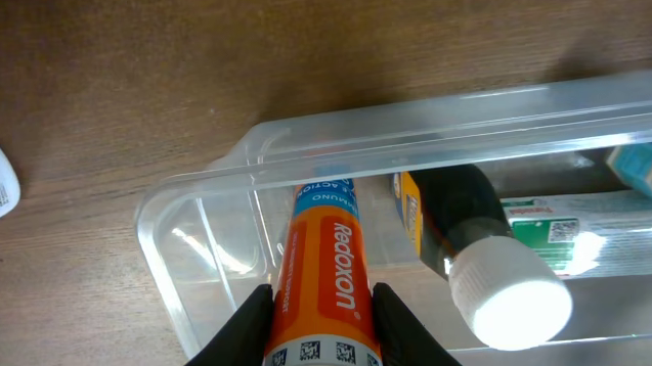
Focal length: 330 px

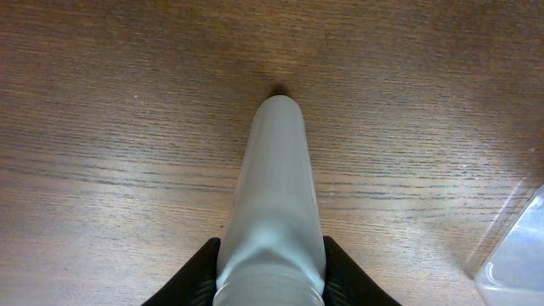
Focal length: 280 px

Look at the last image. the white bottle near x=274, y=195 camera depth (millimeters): 90
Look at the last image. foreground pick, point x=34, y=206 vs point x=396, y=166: point x=396, y=166
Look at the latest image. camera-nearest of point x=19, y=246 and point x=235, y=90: point x=235, y=90
